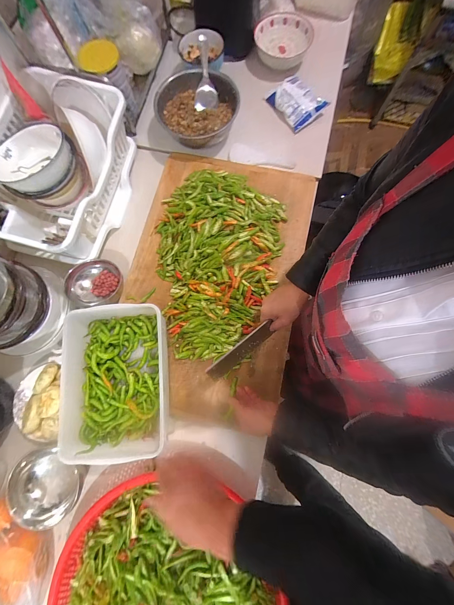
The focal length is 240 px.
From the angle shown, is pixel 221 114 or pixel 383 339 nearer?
pixel 383 339

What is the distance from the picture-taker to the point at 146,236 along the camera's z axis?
0.683m

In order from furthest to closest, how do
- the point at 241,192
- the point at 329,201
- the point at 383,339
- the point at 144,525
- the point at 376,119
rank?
the point at 376,119 > the point at 329,201 > the point at 241,192 > the point at 144,525 > the point at 383,339

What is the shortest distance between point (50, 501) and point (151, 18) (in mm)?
1342

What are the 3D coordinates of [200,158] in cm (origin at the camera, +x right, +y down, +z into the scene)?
(-8.1, -43.6, 73.5)

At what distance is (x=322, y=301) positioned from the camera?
0.311 meters

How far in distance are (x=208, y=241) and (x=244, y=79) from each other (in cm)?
57.2

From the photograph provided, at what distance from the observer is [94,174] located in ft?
2.068

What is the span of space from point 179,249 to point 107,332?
0.268 meters

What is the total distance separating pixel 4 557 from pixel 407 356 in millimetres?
809

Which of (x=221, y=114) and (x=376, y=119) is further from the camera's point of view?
(x=376, y=119)

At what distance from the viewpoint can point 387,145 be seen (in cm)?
171.6

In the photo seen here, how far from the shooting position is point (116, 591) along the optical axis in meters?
0.469

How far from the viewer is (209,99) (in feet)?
2.493

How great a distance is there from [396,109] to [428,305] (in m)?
2.223

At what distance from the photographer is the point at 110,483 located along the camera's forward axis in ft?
1.895

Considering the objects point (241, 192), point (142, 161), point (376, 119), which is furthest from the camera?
point (376, 119)

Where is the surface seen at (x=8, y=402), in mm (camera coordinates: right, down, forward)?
(-542, 248, 603)

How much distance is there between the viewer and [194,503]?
398 millimetres

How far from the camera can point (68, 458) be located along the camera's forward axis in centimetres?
48.3

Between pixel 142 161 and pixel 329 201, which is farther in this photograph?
pixel 329 201

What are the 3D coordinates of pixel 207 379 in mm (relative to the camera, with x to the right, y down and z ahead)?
(-49, 189, 594)

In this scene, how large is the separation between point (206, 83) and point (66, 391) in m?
0.926
